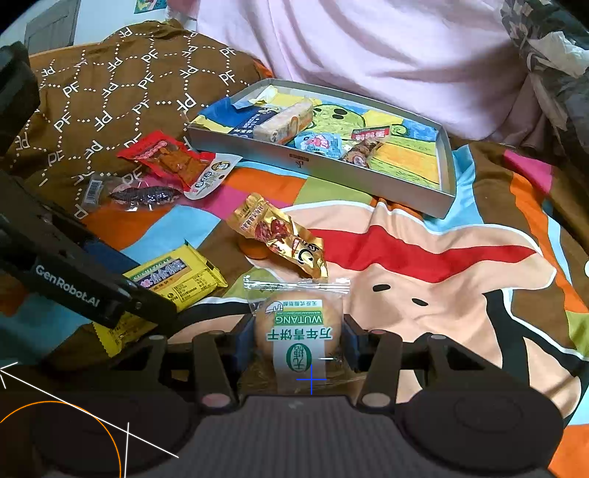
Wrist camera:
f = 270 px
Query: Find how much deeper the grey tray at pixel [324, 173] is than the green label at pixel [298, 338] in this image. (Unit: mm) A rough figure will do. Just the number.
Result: 175
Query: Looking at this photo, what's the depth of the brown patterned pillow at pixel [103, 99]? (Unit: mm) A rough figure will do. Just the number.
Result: 306
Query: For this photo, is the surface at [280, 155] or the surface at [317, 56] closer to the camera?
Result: surface at [280, 155]
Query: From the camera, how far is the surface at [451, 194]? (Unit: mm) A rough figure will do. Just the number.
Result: 271
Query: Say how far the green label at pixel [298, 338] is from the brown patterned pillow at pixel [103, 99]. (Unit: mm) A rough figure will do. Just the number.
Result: 467
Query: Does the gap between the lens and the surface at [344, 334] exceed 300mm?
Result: no
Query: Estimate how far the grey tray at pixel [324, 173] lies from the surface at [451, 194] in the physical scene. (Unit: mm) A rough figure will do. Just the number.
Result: 150
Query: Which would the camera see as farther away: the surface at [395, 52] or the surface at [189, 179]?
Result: surface at [395, 52]
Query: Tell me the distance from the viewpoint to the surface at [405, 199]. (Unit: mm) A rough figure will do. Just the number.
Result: 284
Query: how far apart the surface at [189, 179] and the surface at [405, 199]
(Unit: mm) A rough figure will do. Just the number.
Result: 242
